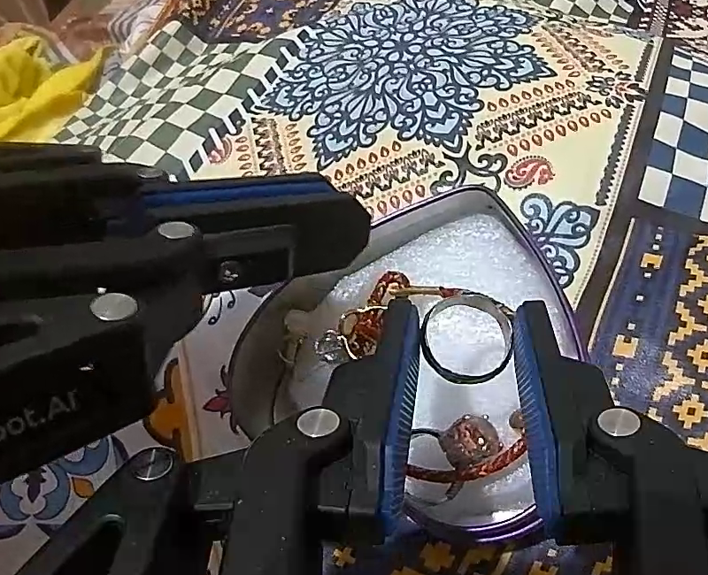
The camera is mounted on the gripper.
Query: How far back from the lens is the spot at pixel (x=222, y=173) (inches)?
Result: Roughly 9.3 inches
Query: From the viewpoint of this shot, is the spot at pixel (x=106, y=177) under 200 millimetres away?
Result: Yes
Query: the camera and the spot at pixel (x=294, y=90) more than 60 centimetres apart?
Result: No
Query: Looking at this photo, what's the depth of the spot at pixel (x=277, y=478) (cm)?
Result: Roughly 7.5 centimetres
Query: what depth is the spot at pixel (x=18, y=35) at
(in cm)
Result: Roughly 83.0 centimetres
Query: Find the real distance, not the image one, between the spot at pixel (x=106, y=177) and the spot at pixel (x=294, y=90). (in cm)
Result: Roughly 15.1 centimetres
